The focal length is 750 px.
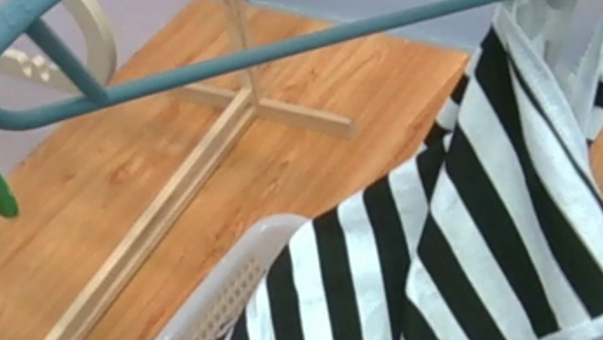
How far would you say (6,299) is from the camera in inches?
32.03

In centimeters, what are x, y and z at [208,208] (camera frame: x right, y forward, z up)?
(-11.0, 87.5, -4.5)

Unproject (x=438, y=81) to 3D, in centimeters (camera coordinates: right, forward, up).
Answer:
(16.3, 98.0, 10.5)

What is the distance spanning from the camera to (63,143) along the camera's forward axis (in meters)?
0.996

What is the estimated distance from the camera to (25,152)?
3.232 feet

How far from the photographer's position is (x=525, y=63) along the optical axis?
358 mm

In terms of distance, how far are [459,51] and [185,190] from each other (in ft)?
1.301

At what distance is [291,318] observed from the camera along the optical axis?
1.593ft

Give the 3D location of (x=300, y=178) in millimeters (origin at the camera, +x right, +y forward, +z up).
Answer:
(-4, 890, -12)

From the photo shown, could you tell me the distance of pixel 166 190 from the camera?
850 mm

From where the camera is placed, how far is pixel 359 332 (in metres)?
0.477

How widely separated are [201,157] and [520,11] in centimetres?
57.7

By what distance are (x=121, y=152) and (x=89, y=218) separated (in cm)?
11.7

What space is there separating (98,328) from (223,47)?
48.1cm

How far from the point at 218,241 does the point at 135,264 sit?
9.7 cm

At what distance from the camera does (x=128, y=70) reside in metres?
1.093

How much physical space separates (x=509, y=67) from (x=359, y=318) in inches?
7.34

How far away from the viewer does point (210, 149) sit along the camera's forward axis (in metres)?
0.904
